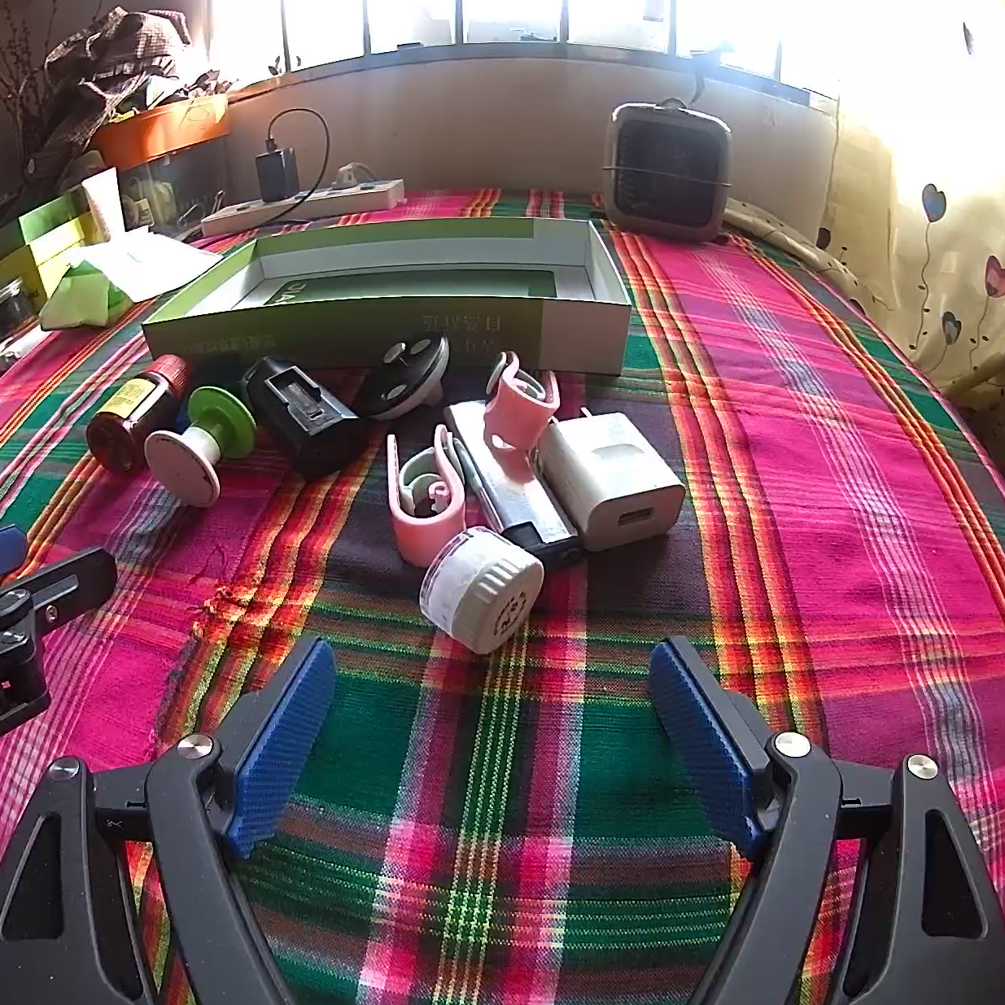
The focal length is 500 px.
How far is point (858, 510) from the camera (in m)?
0.155
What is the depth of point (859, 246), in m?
0.432
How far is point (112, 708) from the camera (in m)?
0.106
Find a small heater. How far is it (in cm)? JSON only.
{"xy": [665, 152], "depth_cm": 34.4}
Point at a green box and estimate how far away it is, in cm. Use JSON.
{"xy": [308, 303], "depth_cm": 19.5}
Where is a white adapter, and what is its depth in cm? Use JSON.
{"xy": [620, 494], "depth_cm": 13.5}
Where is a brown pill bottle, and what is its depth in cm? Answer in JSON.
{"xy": [146, 406], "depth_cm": 16.8}
